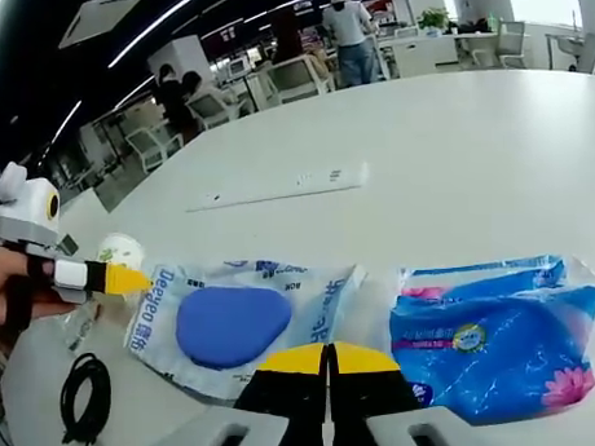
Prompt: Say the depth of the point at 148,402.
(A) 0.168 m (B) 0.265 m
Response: A

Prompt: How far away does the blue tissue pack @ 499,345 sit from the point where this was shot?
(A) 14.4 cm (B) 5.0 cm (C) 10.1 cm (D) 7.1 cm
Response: C

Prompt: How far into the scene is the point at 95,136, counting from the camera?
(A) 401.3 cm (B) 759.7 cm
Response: A

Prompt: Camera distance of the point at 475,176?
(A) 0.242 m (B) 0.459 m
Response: A

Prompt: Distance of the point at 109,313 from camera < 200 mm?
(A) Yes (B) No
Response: B

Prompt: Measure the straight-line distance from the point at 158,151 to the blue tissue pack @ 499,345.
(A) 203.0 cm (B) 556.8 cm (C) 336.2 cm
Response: C

